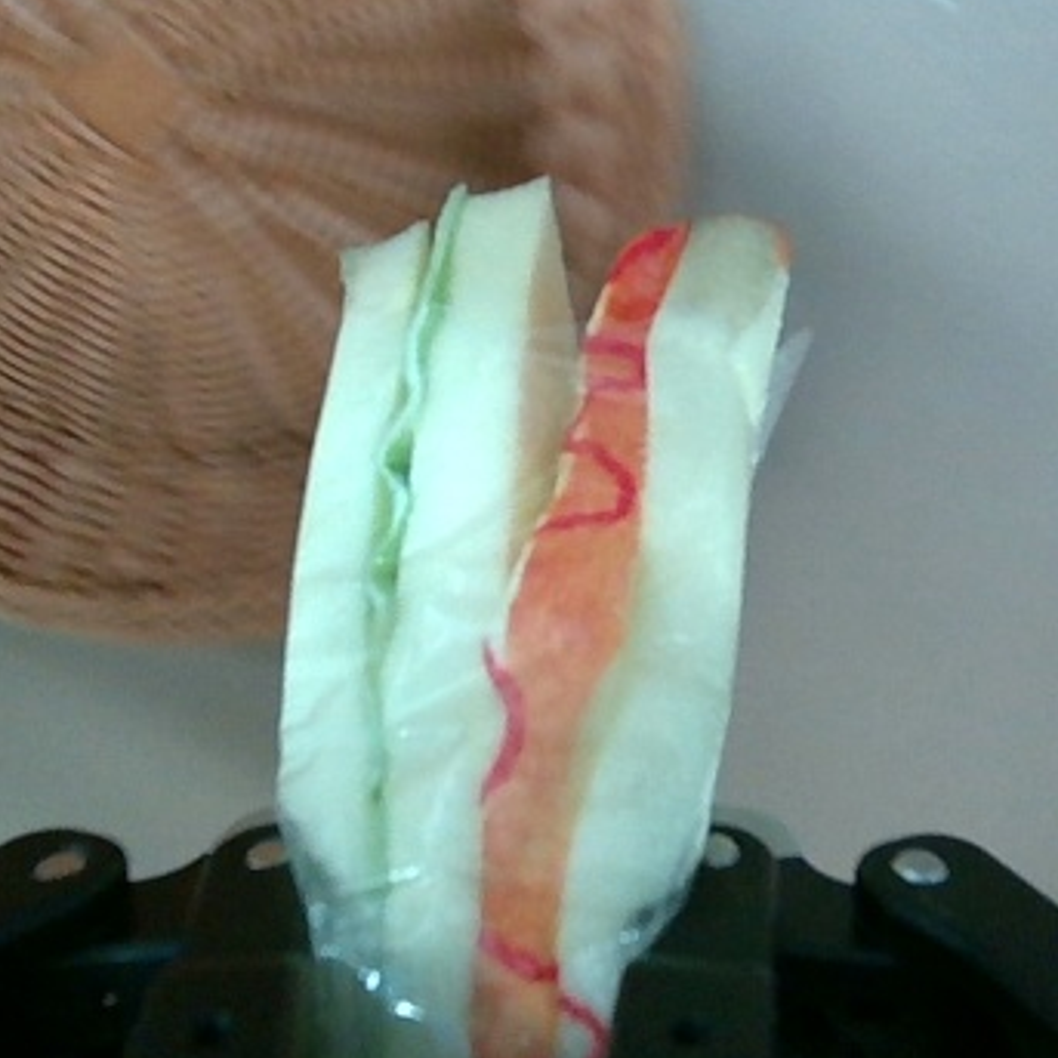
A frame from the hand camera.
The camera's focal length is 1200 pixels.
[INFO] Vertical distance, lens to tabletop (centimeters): 33
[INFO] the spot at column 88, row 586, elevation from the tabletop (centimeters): 5
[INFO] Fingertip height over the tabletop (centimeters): 20
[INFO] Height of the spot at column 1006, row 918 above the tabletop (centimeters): 26
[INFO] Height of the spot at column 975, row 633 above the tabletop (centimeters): 0
